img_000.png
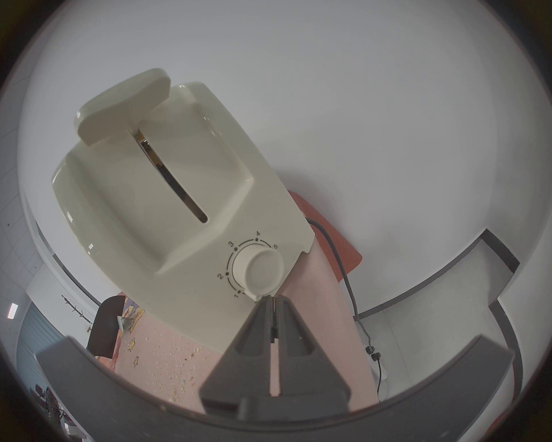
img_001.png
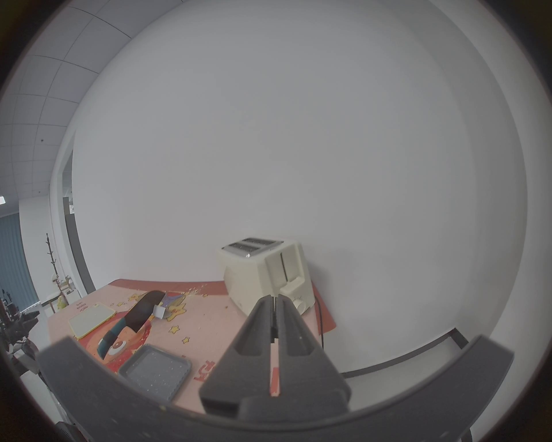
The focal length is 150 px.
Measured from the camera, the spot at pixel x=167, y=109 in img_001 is 442mm away.
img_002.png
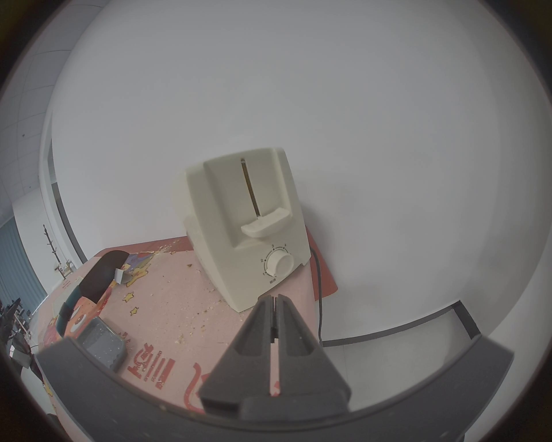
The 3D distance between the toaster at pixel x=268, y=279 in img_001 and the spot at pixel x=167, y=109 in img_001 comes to 735mm.
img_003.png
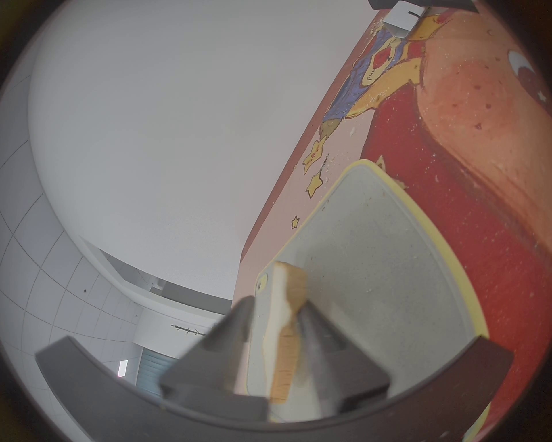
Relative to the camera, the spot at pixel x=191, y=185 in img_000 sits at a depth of 75mm.
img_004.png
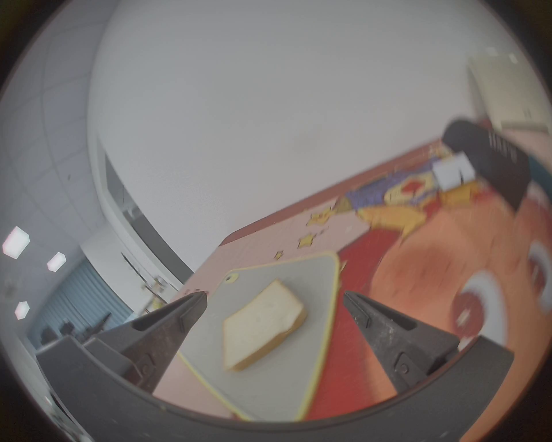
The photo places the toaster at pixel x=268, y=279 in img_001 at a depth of 239mm.
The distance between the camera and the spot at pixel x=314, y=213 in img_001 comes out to 438mm.
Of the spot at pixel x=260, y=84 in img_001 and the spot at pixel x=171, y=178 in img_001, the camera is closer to the spot at pixel x=260, y=84 in img_001.
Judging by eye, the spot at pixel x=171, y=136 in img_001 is 461mm from the camera.
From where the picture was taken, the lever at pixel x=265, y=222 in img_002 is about 143mm away.
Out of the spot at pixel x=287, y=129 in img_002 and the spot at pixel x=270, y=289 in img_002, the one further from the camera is the spot at pixel x=287, y=129 in img_002.
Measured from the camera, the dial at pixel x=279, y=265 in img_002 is 154mm away.
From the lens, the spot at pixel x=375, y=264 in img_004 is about 141mm away.
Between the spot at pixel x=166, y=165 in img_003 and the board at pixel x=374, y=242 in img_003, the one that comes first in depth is the board at pixel x=374, y=242 in img_003.
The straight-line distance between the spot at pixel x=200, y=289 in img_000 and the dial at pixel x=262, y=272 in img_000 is 36mm.
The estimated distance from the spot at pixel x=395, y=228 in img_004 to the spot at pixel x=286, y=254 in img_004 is 179mm.
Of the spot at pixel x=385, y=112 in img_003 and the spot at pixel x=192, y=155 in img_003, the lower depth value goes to the spot at pixel x=385, y=112 in img_003.
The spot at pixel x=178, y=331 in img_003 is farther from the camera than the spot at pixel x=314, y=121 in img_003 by 2874mm.
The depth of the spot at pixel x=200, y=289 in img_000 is 73mm.
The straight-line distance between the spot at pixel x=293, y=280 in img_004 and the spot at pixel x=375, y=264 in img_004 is 107mm.
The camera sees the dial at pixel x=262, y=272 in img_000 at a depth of 82mm.
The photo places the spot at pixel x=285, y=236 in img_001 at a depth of 463mm.
